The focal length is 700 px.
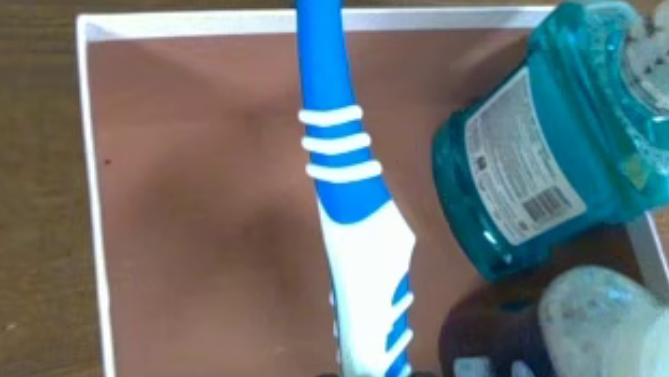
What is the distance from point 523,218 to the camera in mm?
281

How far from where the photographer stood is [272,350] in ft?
0.982

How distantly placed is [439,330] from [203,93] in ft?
0.488

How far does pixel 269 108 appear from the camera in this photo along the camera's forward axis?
1.058ft

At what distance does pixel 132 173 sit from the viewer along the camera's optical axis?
12.12 inches

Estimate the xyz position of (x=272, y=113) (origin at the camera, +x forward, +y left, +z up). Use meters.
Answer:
(0.325, 0.028, 0.035)

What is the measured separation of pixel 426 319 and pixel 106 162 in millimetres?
158

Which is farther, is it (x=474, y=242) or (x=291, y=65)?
(x=474, y=242)

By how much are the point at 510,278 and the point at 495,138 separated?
0.077 meters

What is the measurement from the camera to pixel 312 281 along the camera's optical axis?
12.36 inches

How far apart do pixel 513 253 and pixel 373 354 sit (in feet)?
0.754

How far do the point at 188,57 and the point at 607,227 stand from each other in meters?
0.174

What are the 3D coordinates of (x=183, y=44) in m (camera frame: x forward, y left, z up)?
(0.245, 0.052, 0.050)

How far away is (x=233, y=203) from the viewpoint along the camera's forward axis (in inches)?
12.41

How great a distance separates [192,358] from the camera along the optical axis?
0.953ft

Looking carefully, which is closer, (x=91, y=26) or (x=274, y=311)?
(x=91, y=26)

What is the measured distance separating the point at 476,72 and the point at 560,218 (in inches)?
3.71

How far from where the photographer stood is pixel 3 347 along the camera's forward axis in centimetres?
27.5

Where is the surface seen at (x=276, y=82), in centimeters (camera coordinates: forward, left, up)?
(29.2, 2.4, 4.4)

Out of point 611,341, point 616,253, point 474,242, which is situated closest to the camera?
point 611,341

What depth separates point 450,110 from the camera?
35.5cm

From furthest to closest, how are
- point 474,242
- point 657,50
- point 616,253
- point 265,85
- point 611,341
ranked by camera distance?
point 474,242, point 265,85, point 616,253, point 611,341, point 657,50

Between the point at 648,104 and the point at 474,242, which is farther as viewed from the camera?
the point at 474,242
